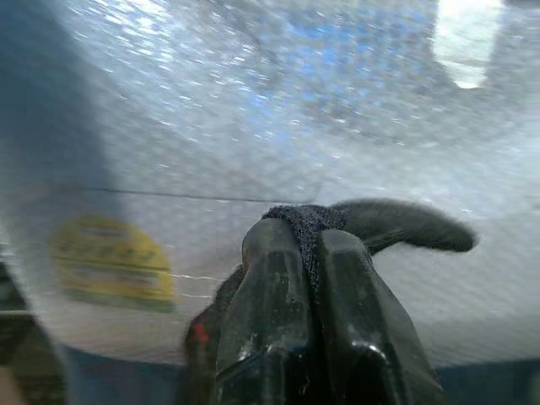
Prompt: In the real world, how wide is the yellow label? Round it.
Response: 8 centimetres

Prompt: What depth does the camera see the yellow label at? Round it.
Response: 22 centimetres

